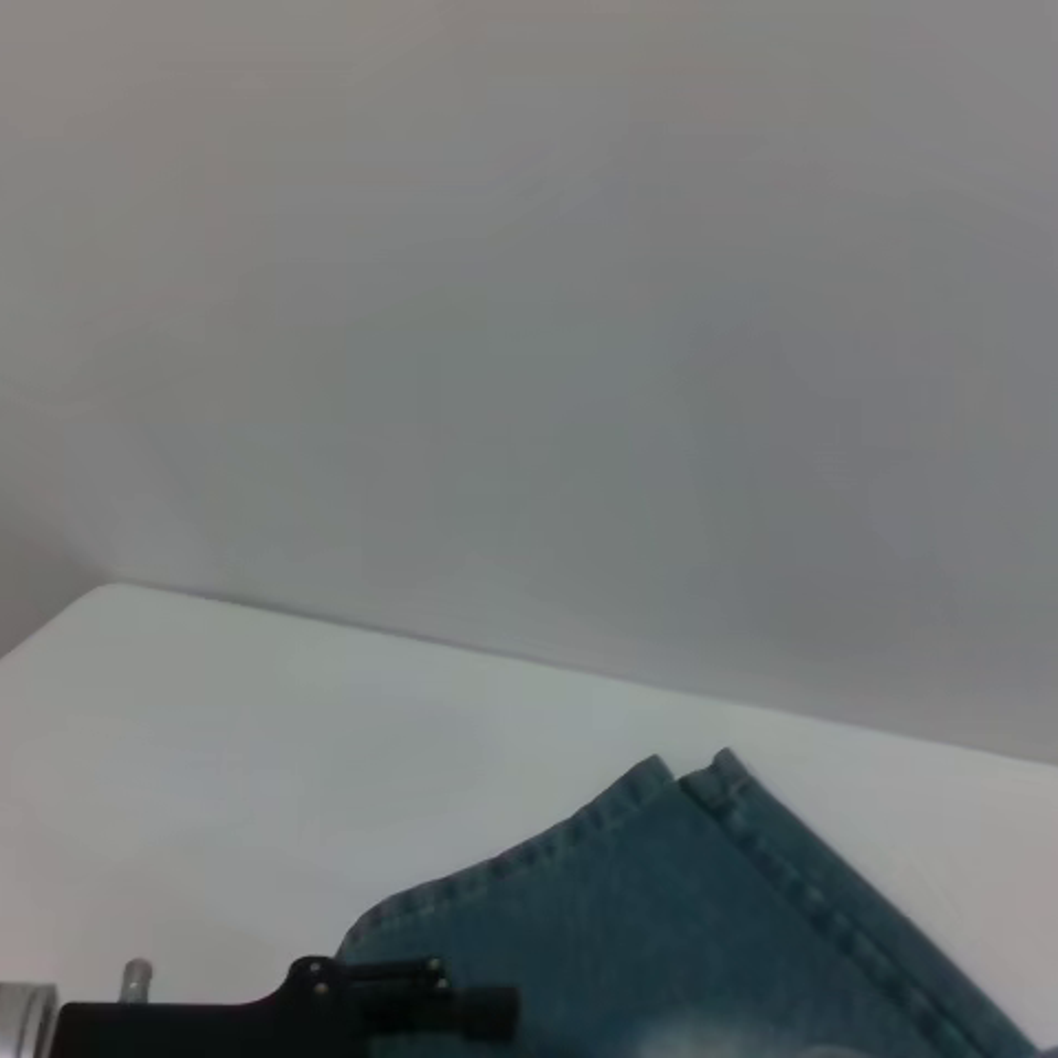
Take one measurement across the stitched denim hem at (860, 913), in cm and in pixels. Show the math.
Physical span ≈ 2.6 cm
Edges: (831, 943), (878, 895)
Span in the image = √((878 - 831)² + (943 - 895)²) = 67 px
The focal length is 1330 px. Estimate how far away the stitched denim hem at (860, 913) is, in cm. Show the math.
Distance = focal length · physical span / span in the image = 1330 · 2.6 / 67 = 51.6 cm
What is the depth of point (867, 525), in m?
0.52
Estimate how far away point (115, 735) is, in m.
0.83
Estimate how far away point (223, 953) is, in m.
0.62
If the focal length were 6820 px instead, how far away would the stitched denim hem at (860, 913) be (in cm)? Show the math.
Distance = focal length · physical span / span in the image = 6820 · 2.6 / 67 = 264.7 cm
